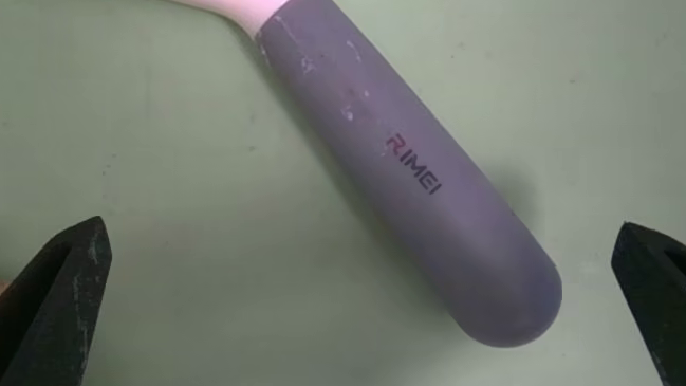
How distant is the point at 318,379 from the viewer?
0.514 feet

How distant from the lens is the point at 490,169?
0.518 ft

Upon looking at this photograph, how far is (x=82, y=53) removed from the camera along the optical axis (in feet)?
0.50

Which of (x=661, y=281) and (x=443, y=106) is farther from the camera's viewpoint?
(x=443, y=106)

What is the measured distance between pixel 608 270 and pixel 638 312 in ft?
0.15

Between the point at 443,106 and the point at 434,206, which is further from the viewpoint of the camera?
the point at 443,106

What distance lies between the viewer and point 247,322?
0.16 m

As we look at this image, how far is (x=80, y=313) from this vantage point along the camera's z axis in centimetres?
10.4

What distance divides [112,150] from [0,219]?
3.1 centimetres

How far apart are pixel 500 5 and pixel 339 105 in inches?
1.87

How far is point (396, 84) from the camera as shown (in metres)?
0.14

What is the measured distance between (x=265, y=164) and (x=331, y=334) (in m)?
0.04

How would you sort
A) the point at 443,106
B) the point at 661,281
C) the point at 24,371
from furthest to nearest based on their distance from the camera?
1. the point at 443,106
2. the point at 661,281
3. the point at 24,371

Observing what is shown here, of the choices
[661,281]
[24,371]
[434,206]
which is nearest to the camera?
[24,371]

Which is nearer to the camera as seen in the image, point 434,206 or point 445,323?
point 434,206

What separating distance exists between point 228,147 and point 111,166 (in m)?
0.03

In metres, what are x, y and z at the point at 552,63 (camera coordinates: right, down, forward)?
(0.046, -0.028, 0.158)

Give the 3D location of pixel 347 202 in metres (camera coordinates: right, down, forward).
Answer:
(0.001, 0.002, 0.156)

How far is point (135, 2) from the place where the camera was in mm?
153

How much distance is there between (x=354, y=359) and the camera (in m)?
0.16

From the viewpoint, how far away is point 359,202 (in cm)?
15.6

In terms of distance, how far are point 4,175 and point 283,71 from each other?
6.9cm

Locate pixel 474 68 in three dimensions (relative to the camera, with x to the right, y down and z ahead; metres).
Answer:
(0.029, -0.027, 0.157)
